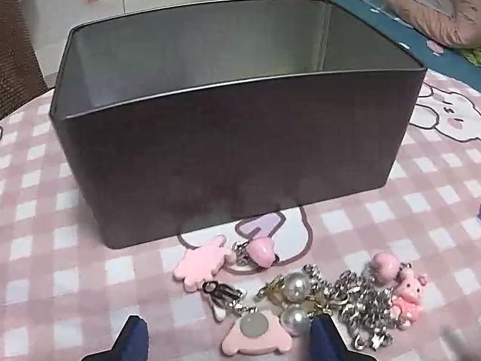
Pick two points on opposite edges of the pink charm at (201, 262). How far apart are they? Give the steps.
True span ~ 2.2 cm
Edge pixels: (177, 281), (223, 247)
Span in pixels = sqrt((223 - 177)**2 + (281 - 247)**2) = 57 px
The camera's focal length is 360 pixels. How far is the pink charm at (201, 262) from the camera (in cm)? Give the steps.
Distance from the camera = focal length * true span / span in pixels = 360 * 2.2 / 57 = 13.9 cm
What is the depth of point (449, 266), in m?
0.144
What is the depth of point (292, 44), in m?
0.192
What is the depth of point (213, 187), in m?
0.139
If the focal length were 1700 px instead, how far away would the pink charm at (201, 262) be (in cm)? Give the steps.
Distance from the camera = focal length * true span / span in pixels = 1700 * 2.2 / 57 = 65.6 cm
